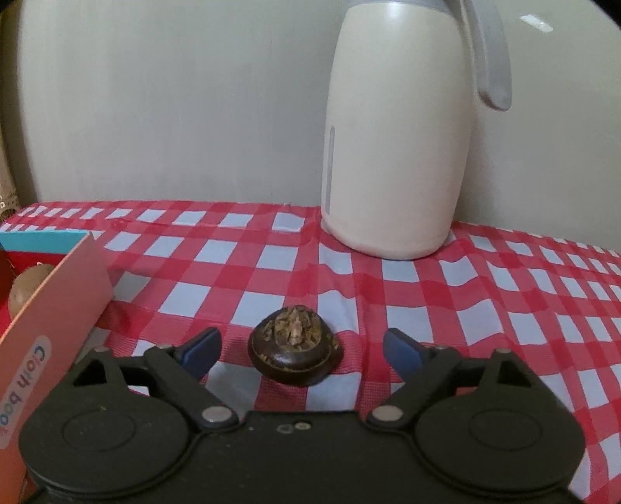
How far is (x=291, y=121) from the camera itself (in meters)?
0.30

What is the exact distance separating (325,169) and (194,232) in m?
0.14

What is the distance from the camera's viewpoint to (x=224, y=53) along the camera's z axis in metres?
0.26

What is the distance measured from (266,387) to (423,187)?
0.17 m

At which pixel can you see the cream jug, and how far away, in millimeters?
[396,147], 181 millimeters

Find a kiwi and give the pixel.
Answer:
(27, 289)

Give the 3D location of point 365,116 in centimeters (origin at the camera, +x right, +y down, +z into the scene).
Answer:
(4.4, -10.2, 17.8)

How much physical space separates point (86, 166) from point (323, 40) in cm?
40.4

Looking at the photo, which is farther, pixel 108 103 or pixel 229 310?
pixel 108 103

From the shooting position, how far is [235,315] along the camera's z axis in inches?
7.10

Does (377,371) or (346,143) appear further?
(346,143)

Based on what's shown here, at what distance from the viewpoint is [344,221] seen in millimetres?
232

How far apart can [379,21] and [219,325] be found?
9.06 inches

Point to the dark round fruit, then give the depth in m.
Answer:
(296,356), 0.130 m

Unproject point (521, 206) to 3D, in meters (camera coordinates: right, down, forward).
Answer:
(0.294, -0.076, 0.303)

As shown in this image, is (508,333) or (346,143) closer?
(508,333)

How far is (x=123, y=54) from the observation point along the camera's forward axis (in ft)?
0.84

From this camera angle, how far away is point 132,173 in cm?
35.7

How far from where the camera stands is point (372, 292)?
0.20 metres

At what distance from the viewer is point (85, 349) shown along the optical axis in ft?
0.47

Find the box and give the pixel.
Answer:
[51, 310]
